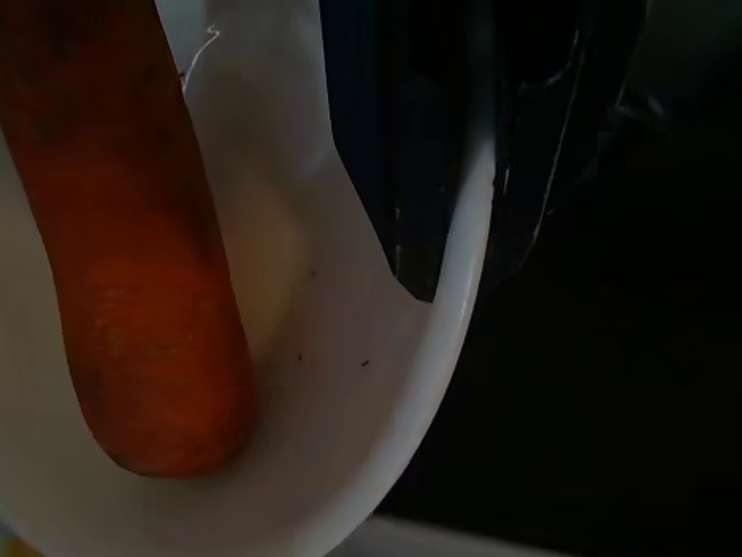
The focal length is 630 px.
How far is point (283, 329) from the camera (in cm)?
13.2
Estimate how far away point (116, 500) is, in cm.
12.1
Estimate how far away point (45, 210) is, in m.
0.104
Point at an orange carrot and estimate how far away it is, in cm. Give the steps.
Pixel: (126, 218)
Opposite edges: (41, 238), (210, 190)
Apparent size = √((210 - 41)² + (238 - 190)²) = 176 px
Physical size ≈ 2.9 cm
Distance from the camera = focal length × physical size / apparent size = 630 × 2.9 / 176 = 10.4 cm
